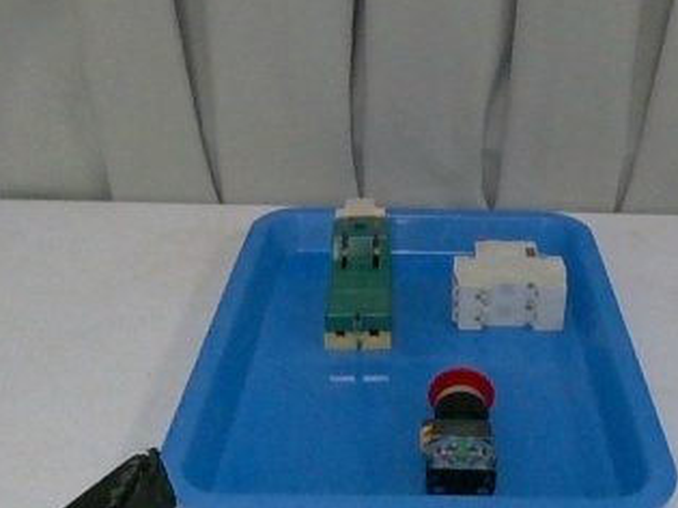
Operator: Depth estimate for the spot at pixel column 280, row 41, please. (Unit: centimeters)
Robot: From where the picture was taken, the spot at pixel column 280, row 41 is about 66.4 cm away.
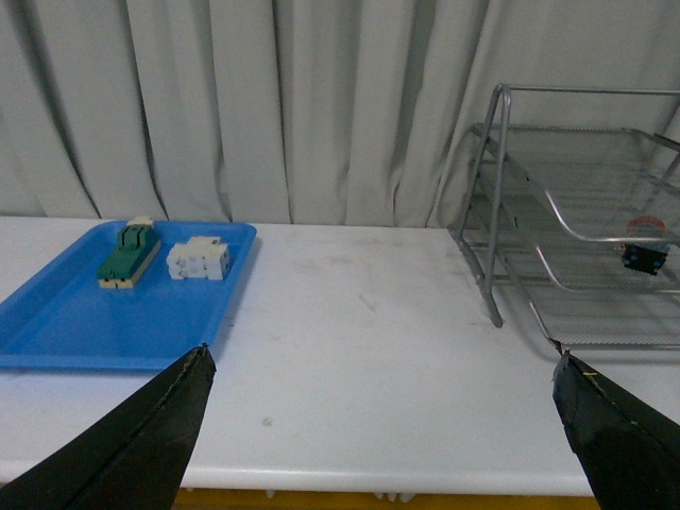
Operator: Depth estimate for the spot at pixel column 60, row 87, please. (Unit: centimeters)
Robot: From where the picture was taken, the spot at pixel column 60, row 87 is about 61.1 cm away.
